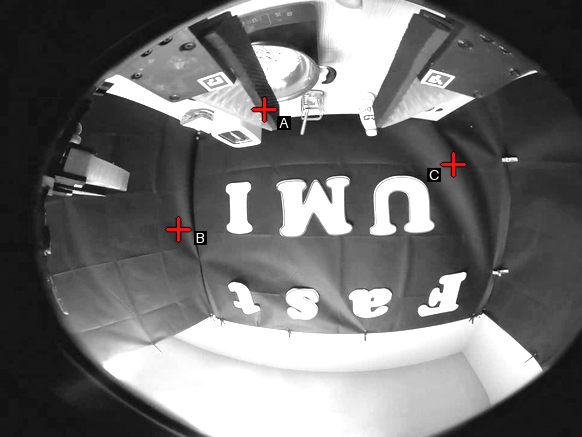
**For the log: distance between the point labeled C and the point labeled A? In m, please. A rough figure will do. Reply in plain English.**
As the crow flies, the point labeled C to the point labeled A is 1.00 m.

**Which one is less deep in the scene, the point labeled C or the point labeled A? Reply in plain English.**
Of the point labeled C and the point labeled A, nearest the camera position is the point labeled A.

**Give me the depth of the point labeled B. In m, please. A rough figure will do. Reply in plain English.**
The z-distance from the camera to the point labeled B is 1.01 m.

